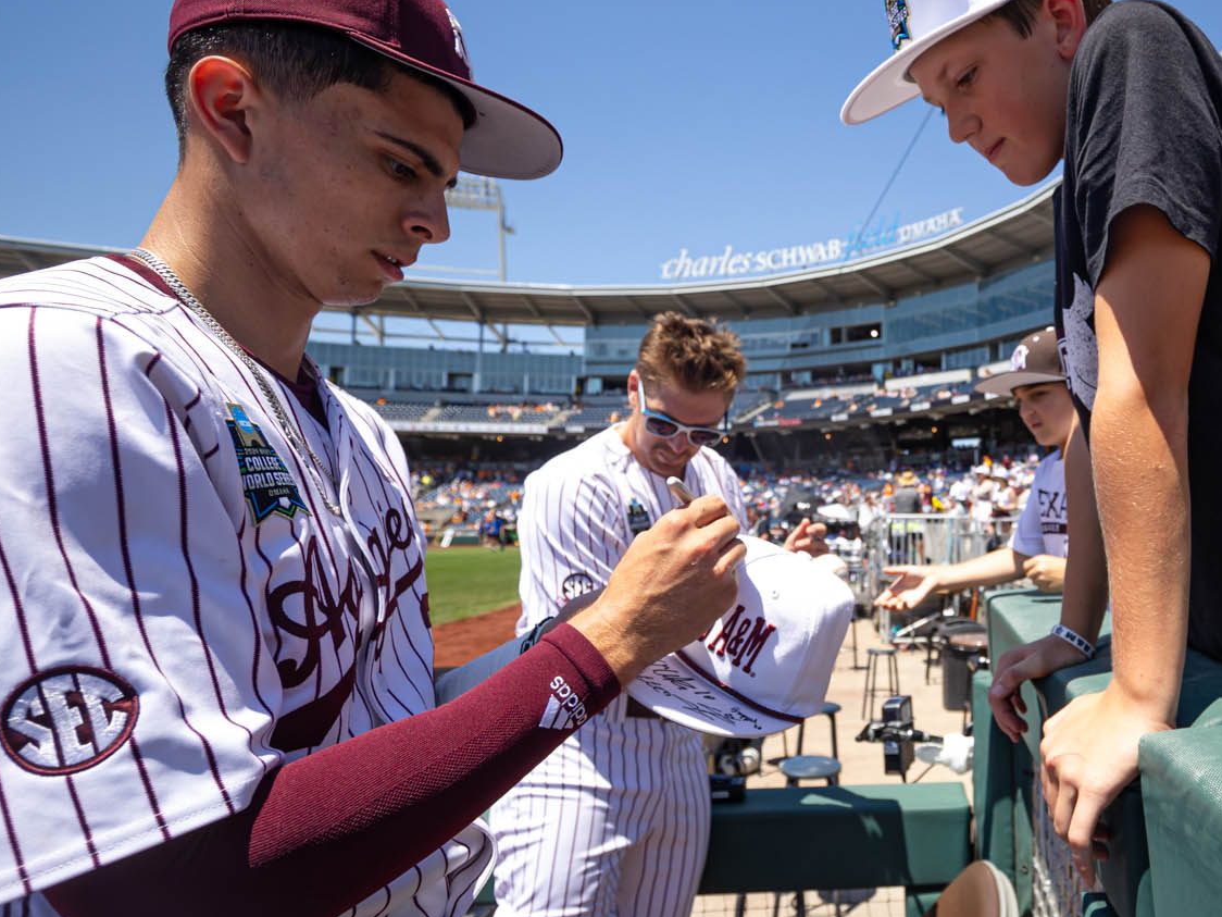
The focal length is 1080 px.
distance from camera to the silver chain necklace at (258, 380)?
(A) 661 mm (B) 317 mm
A
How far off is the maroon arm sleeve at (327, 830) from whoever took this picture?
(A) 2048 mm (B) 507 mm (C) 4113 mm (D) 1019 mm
B
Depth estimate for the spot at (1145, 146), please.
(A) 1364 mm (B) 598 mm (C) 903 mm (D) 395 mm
B
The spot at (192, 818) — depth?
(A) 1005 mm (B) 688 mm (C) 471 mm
C
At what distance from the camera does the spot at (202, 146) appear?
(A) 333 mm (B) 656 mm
B
